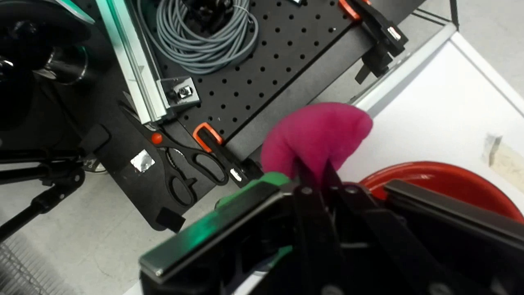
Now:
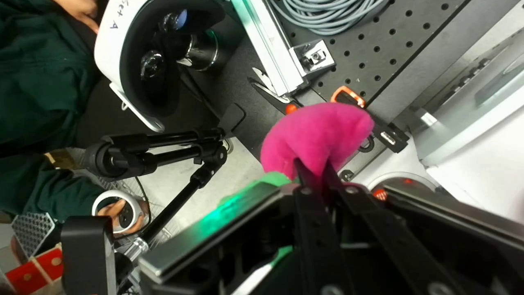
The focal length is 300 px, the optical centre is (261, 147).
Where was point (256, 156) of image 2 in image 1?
[119, 181]
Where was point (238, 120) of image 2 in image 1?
[102, 142]
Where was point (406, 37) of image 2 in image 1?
[259, 88]
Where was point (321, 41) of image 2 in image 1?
[189, 78]
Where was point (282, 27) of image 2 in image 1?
[155, 58]
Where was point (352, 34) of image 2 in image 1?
[217, 77]
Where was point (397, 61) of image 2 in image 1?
[251, 108]
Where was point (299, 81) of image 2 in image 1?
[164, 112]
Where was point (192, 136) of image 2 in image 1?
[41, 155]
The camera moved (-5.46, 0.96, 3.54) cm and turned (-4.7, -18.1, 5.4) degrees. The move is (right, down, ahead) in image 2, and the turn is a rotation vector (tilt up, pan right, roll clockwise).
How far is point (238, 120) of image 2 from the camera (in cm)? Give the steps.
Match in image 1: (102, 142)
Lens distortion: small
With the camera's turn undone = (102, 142) rotated by (4.7, 18.1, -5.4) degrees = (208, 128)
Parallax in x = 208 - 238 = -30 px
Pixels from centre = 208 - 261 = -53 px
Depth = (focal length * move right - pixels from centre * move ahead) / parallax = (300 * (-5.46) - (-53) * 3.54) / (-30) = (-1638 - (-187.62)) / (-30) = -1450.38 / (-30) = 48.3 cm
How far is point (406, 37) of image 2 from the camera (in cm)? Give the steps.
Match in image 1: (259, 88)
Lens distortion: small
With the camera's turn undone = (259, 88) rotated by (4.7, 18.1, -5.4) degrees = (350, 54)
Parallax in x = 350 - 406 = -56 px
Pixels from centre = 350 - 261 = 89 px
Depth = (focal length * move right - pixels from centre * move ahead) / parallax = (300 * (-5.46) - 89 * 3.54) / (-56) = (-1638 - 315.06) / (-56) = -1953.06 / (-56) = 34.9 cm
